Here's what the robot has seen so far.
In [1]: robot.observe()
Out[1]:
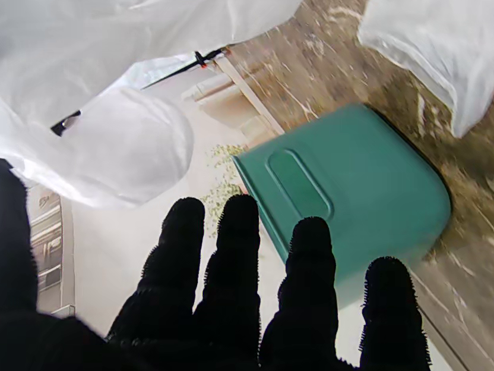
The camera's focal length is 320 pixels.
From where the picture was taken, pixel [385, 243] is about 29 centimetres away.
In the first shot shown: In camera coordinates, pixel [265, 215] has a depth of 28 centimetres.
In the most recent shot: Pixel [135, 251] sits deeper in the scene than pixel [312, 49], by 39 centimetres.
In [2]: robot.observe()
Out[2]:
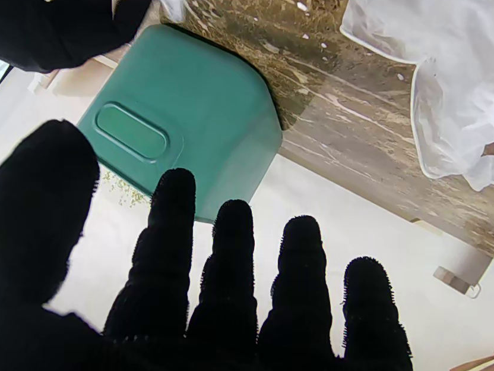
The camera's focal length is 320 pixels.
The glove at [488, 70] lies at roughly 13 centimetres from the camera.
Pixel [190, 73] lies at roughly 28 centimetres from the camera.
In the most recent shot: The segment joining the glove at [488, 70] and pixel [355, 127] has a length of 17 centimetres.
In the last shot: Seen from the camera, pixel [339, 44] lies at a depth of 20 centimetres.
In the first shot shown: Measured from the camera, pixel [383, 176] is 29 centimetres away.
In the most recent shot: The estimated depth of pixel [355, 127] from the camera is 30 centimetres.
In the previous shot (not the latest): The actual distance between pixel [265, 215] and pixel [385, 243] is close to 10 centimetres.
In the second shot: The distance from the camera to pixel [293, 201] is 63 centimetres.
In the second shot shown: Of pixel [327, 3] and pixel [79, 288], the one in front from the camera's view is pixel [327, 3].
